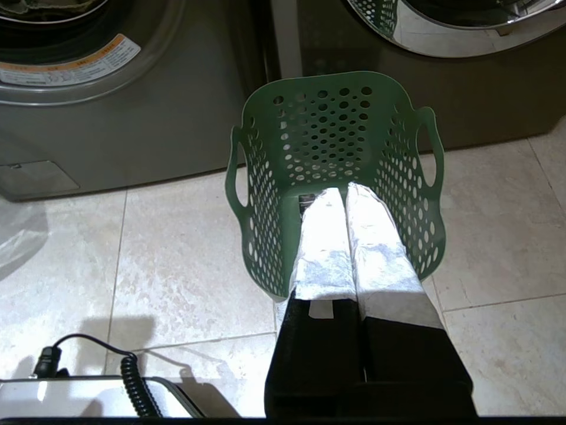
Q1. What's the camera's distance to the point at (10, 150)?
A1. 0.789 m or so.

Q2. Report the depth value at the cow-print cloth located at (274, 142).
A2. The camera can't see the cow-print cloth from here.

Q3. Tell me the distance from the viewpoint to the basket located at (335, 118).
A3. Depth: 0.721 m.

